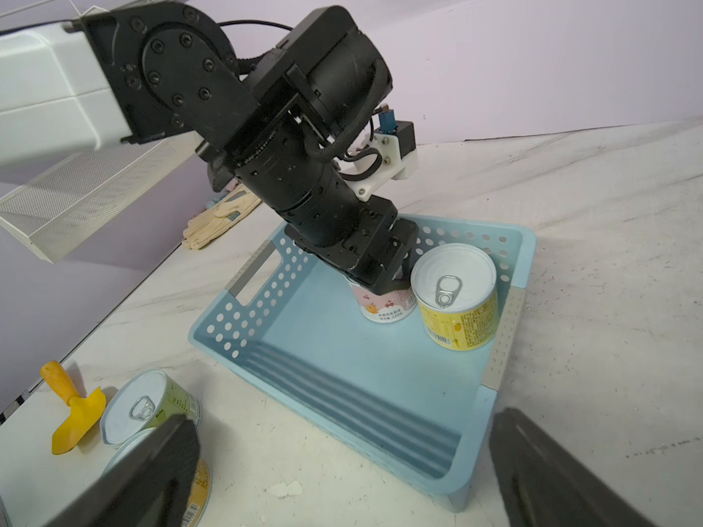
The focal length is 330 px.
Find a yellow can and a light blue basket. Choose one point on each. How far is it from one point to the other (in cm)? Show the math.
Yellow can: pixel (455, 272), depth ≈ 30.6 cm
Light blue basket: pixel (403, 397), depth ≈ 30.6 cm
Offset across the image ≈ 11.8 cm
Depth offset = 30.6 − 30.6 = 0.0 cm
Total distance = √(offset across the image² + depth offset²) = √(11.8² + 0.0²) = 11.8 cm
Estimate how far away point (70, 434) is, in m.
0.420
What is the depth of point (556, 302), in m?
0.318
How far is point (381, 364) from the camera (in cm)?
33.8
